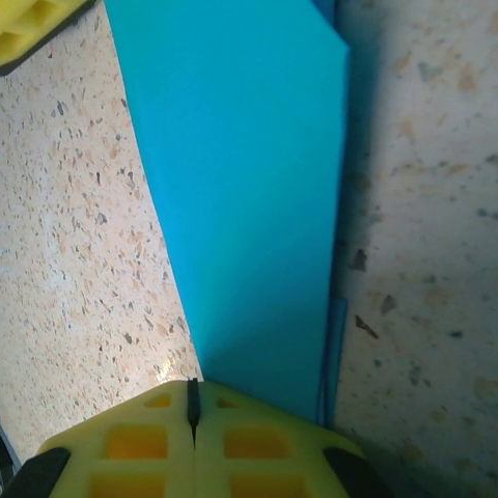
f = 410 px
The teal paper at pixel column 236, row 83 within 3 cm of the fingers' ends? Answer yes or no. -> no
